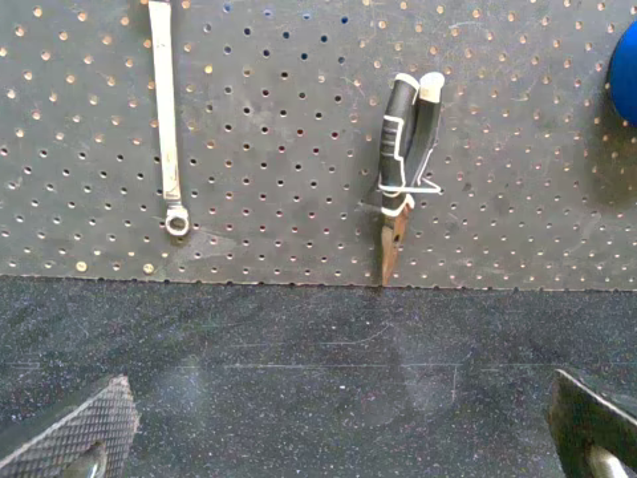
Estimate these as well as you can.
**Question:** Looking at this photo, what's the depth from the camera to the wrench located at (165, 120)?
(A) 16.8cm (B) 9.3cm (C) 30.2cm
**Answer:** C

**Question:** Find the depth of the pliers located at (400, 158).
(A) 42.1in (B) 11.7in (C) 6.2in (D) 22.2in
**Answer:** B

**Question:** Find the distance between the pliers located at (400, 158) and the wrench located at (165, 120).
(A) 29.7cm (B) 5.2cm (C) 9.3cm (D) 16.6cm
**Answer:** D

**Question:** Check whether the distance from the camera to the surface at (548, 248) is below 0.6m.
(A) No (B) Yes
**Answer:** B

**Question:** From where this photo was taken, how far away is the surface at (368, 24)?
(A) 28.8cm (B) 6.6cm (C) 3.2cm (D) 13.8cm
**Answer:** A

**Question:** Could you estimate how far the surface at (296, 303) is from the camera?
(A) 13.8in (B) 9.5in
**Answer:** A

